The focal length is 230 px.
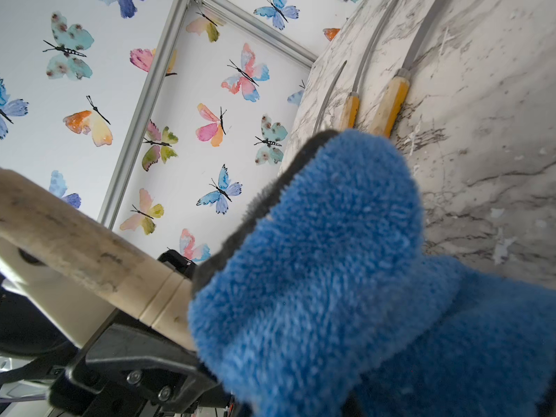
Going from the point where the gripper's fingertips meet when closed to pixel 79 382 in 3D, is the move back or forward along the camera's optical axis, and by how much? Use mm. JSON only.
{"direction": "forward", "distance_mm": 30}

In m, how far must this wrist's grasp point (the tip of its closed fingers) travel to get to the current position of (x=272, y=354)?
0.055

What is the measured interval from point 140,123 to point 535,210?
0.740 m

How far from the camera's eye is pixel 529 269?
0.351 feet

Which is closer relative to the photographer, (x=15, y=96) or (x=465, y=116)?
(x=465, y=116)

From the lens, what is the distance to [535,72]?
0.421ft

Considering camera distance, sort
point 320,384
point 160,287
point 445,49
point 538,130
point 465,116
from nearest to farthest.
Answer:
point 320,384 → point 160,287 → point 538,130 → point 465,116 → point 445,49

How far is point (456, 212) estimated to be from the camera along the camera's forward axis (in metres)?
0.150

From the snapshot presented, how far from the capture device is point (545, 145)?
11.4 cm

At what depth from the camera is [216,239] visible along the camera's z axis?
73.6 centimetres

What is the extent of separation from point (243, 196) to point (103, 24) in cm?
54.8

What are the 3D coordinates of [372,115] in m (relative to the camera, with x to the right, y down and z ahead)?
(0.121, -0.110, 0.290)

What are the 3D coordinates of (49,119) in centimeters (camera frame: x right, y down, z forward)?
(-58.1, -21.3, 62.7)

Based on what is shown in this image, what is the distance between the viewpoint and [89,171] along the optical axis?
654 mm

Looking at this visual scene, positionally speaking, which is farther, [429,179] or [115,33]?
[115,33]

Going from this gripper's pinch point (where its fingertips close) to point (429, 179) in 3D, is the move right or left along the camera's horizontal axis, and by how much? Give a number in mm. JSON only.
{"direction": "right", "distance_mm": 110}

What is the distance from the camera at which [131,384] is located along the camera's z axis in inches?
4.83

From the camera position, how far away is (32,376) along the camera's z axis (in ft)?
0.537

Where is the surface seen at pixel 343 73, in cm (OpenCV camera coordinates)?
(12.4, -23.7, 43.1)

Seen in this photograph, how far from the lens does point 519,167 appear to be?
12.3 centimetres

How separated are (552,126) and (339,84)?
36.7 centimetres

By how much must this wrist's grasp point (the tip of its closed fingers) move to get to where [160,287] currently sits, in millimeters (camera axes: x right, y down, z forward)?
(-58, -21, 3)

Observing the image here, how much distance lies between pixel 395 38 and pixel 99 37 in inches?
28.77

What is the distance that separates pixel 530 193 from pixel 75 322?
25.8 cm

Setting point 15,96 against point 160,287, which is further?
point 15,96

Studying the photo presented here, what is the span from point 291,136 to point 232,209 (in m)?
0.277

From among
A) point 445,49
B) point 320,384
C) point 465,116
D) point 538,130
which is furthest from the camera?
point 445,49
